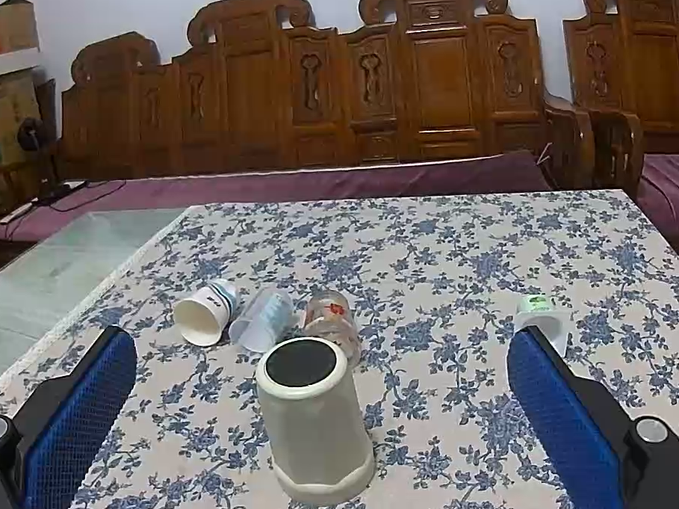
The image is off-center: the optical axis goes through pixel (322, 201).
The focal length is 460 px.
(1) xyz of the white paper cup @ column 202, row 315 relative to the camera, in centimeters, axes x right, y up, z backward.
Solution: [-15.4, -14.3, -56.7]
